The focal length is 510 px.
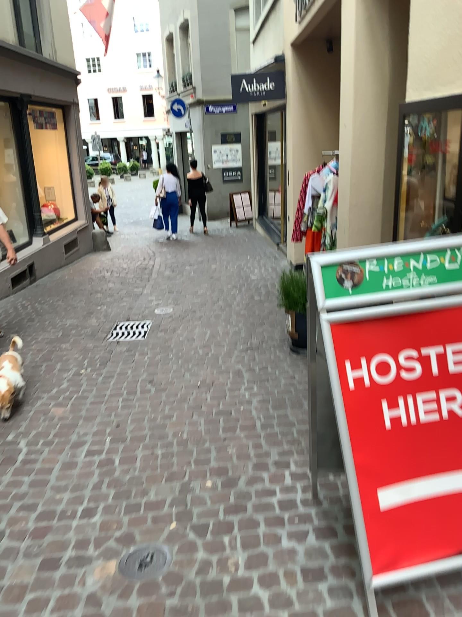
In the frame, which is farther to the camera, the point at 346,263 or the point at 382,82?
the point at 382,82

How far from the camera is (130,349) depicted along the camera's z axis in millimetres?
4340

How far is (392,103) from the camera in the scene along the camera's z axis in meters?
2.70

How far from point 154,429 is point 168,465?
404mm

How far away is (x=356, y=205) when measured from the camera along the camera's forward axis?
369cm

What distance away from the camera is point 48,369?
398cm

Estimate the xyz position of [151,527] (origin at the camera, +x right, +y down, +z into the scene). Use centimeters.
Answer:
(-33, 96, 218)

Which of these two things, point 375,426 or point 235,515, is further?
point 235,515

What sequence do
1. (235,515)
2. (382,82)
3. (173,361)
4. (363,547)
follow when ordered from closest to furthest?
(363,547)
(235,515)
(382,82)
(173,361)

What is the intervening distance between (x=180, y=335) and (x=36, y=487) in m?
2.25

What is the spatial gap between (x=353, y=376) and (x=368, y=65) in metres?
2.57

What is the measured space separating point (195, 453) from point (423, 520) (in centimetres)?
129

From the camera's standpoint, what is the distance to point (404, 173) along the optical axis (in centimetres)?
261

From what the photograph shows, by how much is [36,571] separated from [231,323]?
3128 mm

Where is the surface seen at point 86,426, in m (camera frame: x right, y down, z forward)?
(-0.87, 0.75, 3.09)

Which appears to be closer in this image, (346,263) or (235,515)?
(346,263)

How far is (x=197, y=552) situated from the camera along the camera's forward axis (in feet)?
6.59

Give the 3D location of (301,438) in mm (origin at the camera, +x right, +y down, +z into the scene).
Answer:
(387, 747, 2793)

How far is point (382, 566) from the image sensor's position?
1.71m

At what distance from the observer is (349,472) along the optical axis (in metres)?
1.69

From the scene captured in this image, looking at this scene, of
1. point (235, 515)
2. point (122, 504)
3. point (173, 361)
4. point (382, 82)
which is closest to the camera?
point (235, 515)

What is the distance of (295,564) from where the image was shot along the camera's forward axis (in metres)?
1.89

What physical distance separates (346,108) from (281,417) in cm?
221
